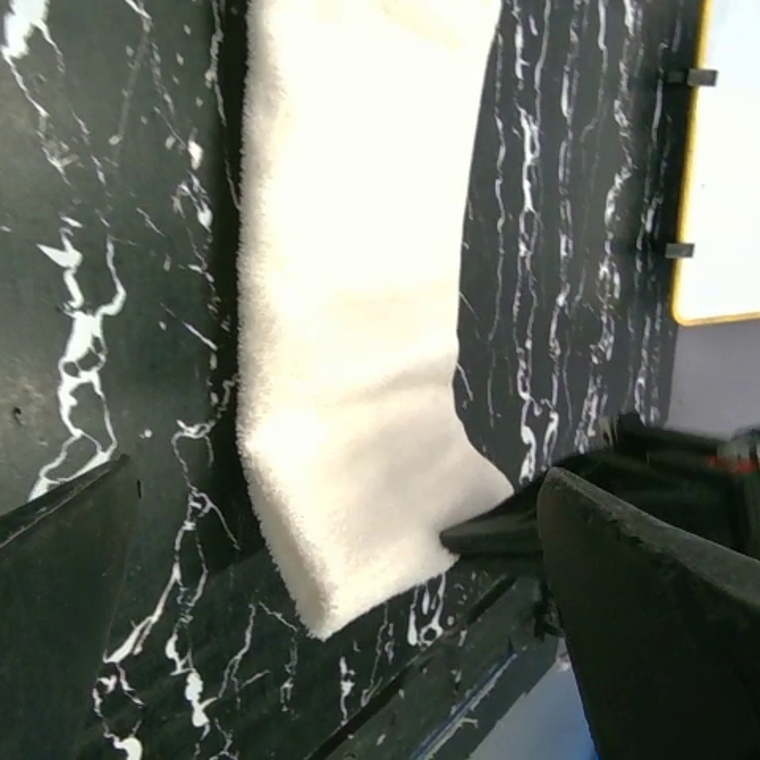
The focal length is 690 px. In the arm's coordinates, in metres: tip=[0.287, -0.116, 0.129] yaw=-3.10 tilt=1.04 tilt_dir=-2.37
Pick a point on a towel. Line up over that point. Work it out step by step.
Towel: pixel (366, 467)
Spot straight below the gripper: (56, 388)
Error right in the image ≈ 0.122 m
Error up in the image ≈ -0.057 m
Image right, in the arm's axes = (cos(yaw), sin(yaw)) = (cos(-3.10), sin(-3.10)) = (-0.999, -0.042)
Image up, in the arm's axes = (-sin(yaw), cos(yaw)) = (0.042, -0.999)
Move = error right × image right + error up × image up = 0.122 × (-0.999, -0.042) + (-0.057) × (0.042, -0.999) = (-0.124, 0.052) m
New position = tip + move = (0.287, -0.116) + (-0.124, 0.052) = (0.163, -0.064) m
Length of the move = √((-0.124)² + 0.052²) = 0.134 m
Already lined up (within 0.02 m)? 0.134 ≥ 0.02, so no
